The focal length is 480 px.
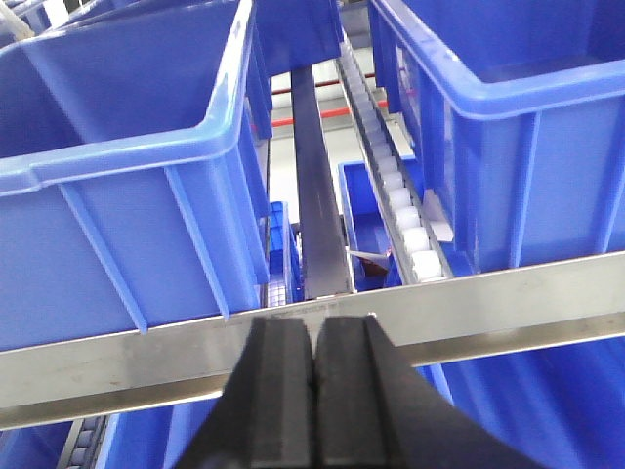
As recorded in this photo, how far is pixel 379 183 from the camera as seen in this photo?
1.736ft

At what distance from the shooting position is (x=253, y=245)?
377 mm

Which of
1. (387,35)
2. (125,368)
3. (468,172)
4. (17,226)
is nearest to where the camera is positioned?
(17,226)

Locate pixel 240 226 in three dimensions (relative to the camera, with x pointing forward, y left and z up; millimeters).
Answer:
(353, 52, -6)

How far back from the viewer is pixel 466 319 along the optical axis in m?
0.39

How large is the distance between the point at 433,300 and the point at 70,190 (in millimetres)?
271

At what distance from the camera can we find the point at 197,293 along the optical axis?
0.35 meters

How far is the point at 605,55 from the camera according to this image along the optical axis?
0.67 metres

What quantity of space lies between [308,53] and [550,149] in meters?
0.62

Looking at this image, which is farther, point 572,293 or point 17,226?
point 572,293

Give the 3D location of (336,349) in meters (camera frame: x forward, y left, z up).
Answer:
(0.101, -0.005, -0.027)

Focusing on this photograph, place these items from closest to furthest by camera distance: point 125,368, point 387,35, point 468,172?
point 468,172 < point 125,368 < point 387,35

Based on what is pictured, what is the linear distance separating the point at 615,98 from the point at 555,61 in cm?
48.8

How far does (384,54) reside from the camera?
62.2cm

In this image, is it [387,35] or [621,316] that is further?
[387,35]

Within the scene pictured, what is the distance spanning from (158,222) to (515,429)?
74.6 centimetres

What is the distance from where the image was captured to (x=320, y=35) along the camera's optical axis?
33.43 inches

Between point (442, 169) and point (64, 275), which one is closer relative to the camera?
point (64, 275)

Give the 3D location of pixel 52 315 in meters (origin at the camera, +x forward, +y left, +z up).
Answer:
(0.358, 0.191, -0.071)

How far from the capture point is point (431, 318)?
1.292ft

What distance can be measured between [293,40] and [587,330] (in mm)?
655

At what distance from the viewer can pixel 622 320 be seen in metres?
0.40

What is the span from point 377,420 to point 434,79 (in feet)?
0.99
